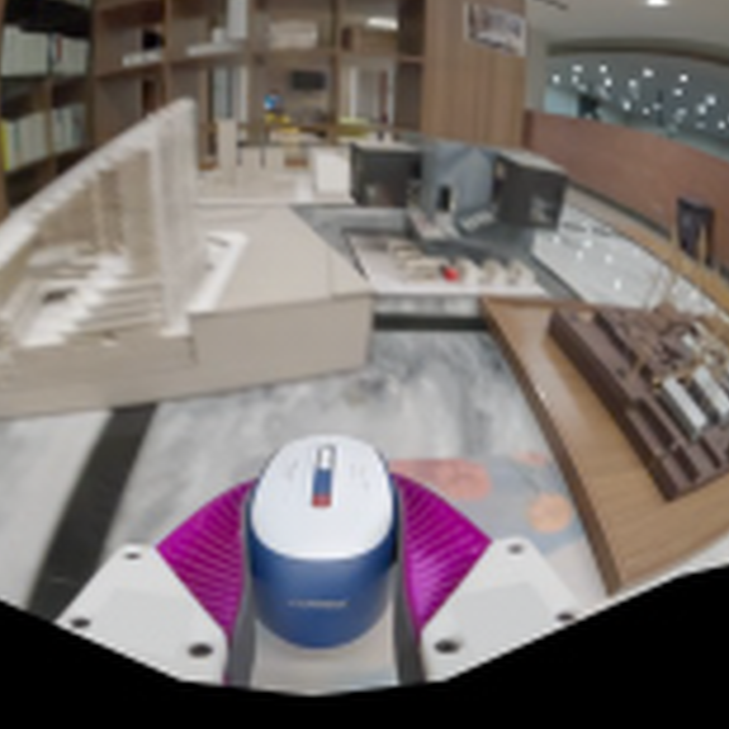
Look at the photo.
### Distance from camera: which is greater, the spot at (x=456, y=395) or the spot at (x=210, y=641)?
The spot at (x=456, y=395).

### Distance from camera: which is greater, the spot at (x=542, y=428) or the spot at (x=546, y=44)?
The spot at (x=546, y=44).

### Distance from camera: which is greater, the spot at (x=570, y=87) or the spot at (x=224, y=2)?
The spot at (x=570, y=87).

